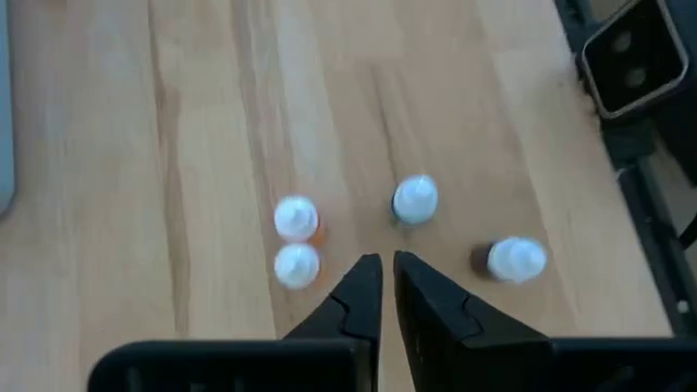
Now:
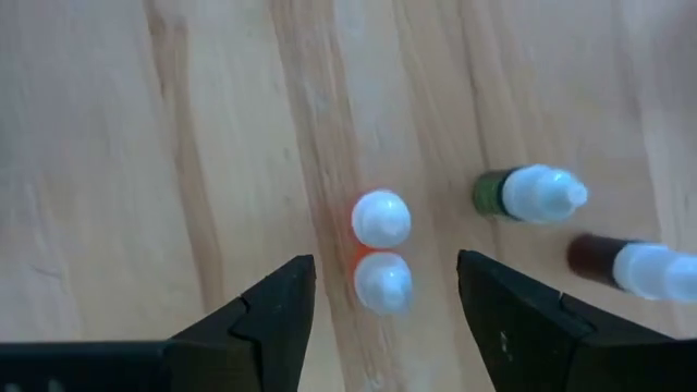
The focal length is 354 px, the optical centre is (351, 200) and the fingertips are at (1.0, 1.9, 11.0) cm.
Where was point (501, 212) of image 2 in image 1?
[396, 218]
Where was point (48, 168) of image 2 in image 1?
[75, 193]
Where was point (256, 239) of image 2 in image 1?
[217, 244]
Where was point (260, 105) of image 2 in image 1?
[228, 149]
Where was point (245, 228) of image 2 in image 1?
[209, 236]
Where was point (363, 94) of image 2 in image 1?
[302, 140]
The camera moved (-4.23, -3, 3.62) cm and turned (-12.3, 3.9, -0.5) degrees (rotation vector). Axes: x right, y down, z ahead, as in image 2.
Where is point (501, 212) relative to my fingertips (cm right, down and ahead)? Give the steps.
Match in image 1: (396, 218)
Lens distortion: small
Without the rotation = (396, 218) rotated by (12.3, -3.9, 0.5) degrees = (372, 142)
Disparity in x = 372 - 501 = -129 px
Pixels from centre = 372 - 351 = 21 px
Depth = (focal length × move right - pixels from centre × move ahead) / disparity = (354 × (-4.23) - 21 × 3.62) / (-129) = (-1497.42 - 76.02) / (-129) = -1573.44 / (-129) = 12.2 cm
Right of the camera = (x - centre x) × depth / focal length = (501 - 351) × 12.2 / 354 = 5.2 cm
Down from the camera = (y - centre y) × depth / focal length = (212 - 200) × 12.2 / 354 = 0.4 cm
From the fingertips = (right, down, depth) - fingertips = (5.2, 0.4, 12.2) - (1.0, 1.9, 11.0) = (4.2, -1.5, 1.2) cm
Is that point where the fingertips would close? no
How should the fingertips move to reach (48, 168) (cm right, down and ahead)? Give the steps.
Match in image 1: (75, 193)
Lens distortion: small
Without the rotation = (75, 193) rotated by (12.3, -3.9, 0.5) degrees = (25, 110)
Disparity in y = 110 - 168 = -58 px
Pixels from centre = 110 - 200 = -90 px
Depth = (focal length × move down - pixels from centre × move ahead) / disparity = (354 × (-3) - (-90) × 3.62) / (-58) = (-1062 - (-325.8)) / (-58) = -736.2 / (-58) = 12.7 cm
Right of the camera = (x - centre x) × depth / focal length = (48 - 351) × 12.7 / 354 = -10.9 cm
Down from the camera = (y - centre y) × depth / focal length = (168 - 200) × 12.7 / 354 = -1.1 cm
From the fingertips = (right, down, depth) - fingertips = (-10.9, -1.1, 12.7) - (1.0, 1.9, 11.0) = (-11.9, -3.0, 1.7) cm
Is that point where the fingertips would close? no
